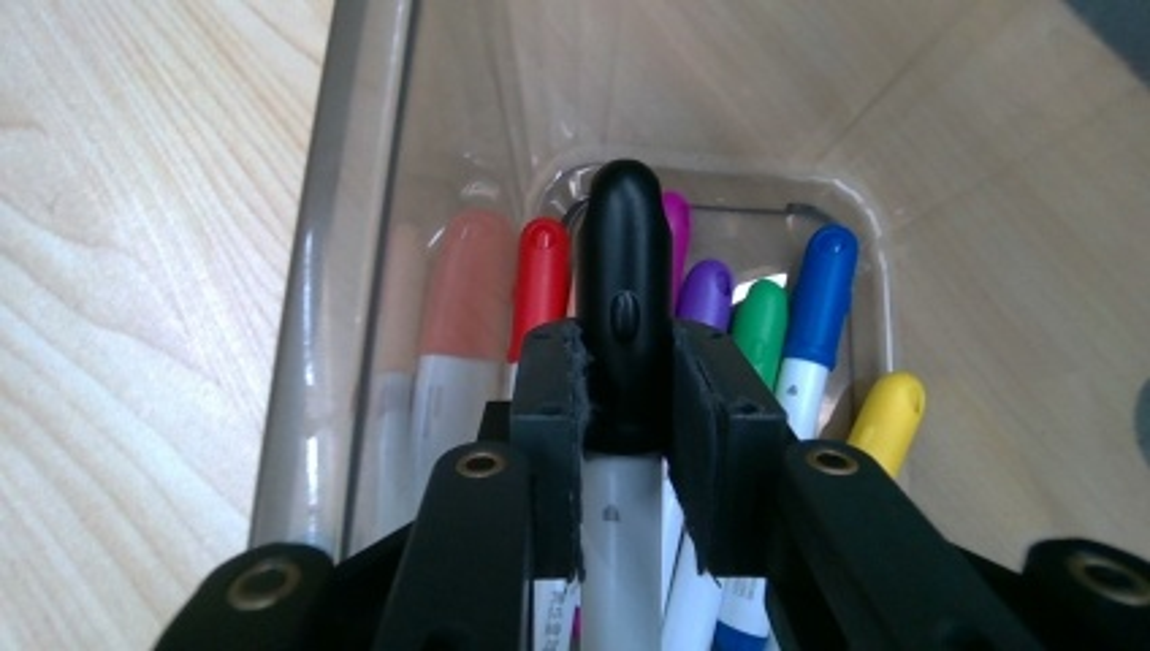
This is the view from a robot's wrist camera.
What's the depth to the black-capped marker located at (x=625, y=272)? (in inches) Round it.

about 4 inches

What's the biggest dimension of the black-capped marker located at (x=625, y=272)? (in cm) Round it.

about 5 centimeters

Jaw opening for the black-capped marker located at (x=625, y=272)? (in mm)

about 16 millimeters

